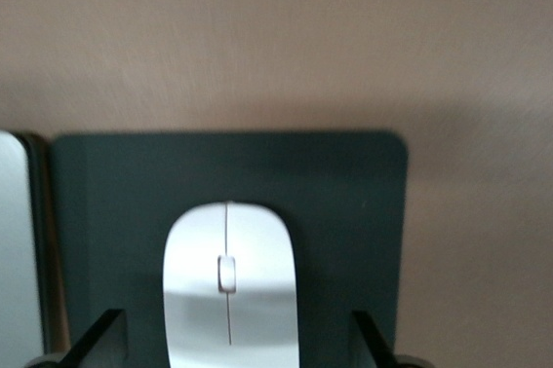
How far am I from the mouse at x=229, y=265, measured at the fingertips?
30 mm
